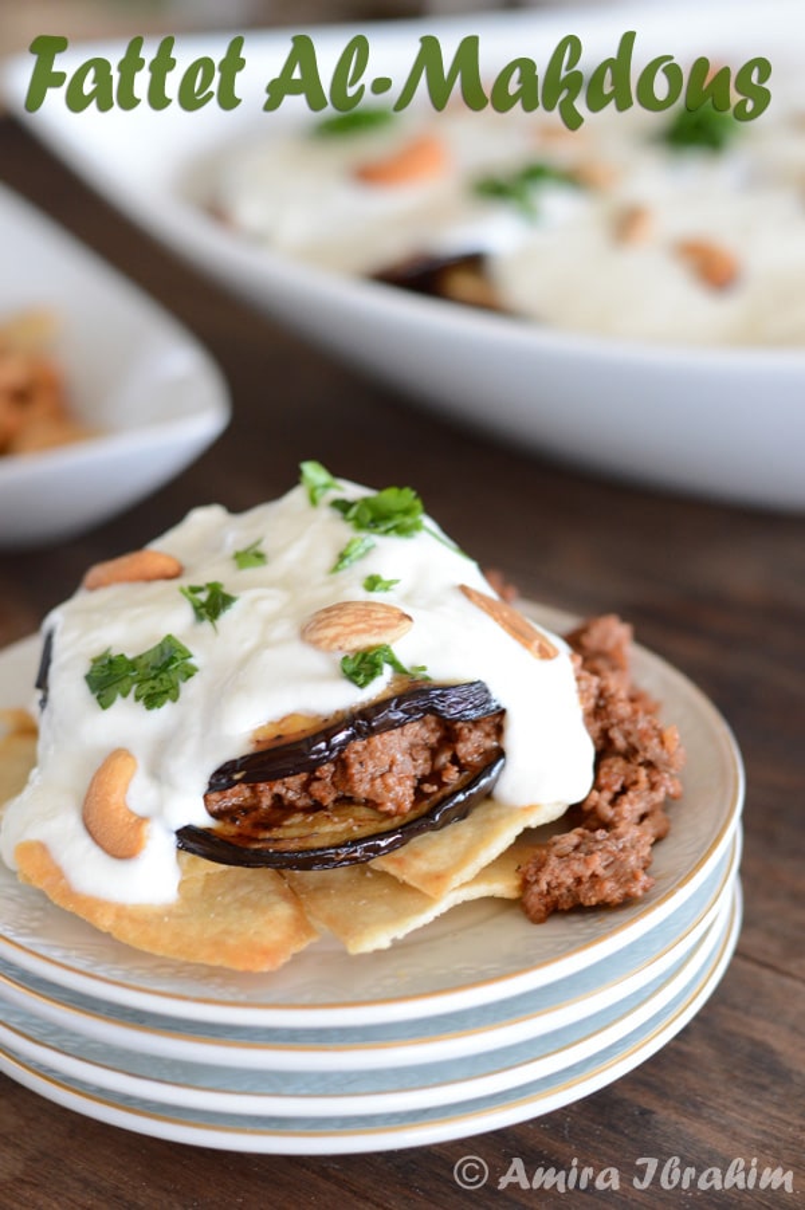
What distance separates the eggplant skin at column 353, row 845 from the fried pita bread piece at column 195, row 918 (inches)?
Answer:
about 1.4 in
Range to the spot at column 185, row 637 (inches)?
Answer:
about 19.4 in
In three-dimensional space, how far apart are the spot at column 679, row 992 and the spot at column 269, row 947 (inches)?
Answer:
about 3.6 in
In this picture, how far from the camera is the fried pita bread piece at column 195, row 918 (inches)?
Answer:
about 18.4 in
